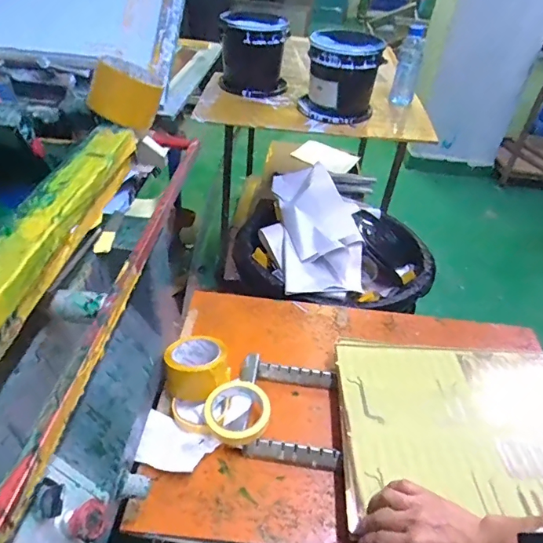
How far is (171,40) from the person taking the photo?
1138 millimetres

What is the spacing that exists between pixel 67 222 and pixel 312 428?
0.502 metres

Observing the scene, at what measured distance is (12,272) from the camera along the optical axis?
329mm

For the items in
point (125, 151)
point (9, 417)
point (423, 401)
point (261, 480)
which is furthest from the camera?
point (423, 401)

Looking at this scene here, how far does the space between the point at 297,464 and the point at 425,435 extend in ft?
0.652

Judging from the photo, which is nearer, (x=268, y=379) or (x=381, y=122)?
(x=268, y=379)

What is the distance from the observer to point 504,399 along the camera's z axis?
0.750m

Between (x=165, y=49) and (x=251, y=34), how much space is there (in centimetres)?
27.3

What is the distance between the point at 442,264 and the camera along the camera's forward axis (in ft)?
7.689

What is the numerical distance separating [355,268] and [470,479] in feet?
2.028

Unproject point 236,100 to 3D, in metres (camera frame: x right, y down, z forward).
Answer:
(-0.103, -0.501, 1.326)

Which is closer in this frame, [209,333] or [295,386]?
[295,386]

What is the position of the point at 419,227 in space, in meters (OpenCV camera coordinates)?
(0.779, -0.229, 2.377)

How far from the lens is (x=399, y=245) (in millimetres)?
1313

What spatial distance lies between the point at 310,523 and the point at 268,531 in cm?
5.7

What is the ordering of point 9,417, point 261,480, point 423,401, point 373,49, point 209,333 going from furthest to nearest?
point 373,49, point 209,333, point 423,401, point 261,480, point 9,417

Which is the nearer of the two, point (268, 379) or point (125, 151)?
point (125, 151)

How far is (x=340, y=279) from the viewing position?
115.7cm

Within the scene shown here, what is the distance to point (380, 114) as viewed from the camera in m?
1.305

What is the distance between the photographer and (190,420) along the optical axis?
70.2 centimetres

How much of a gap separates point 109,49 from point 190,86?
0.934 ft

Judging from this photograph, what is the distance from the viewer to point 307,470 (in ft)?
2.182

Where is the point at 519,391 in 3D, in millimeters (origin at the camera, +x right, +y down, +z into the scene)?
(416, 201, 759)
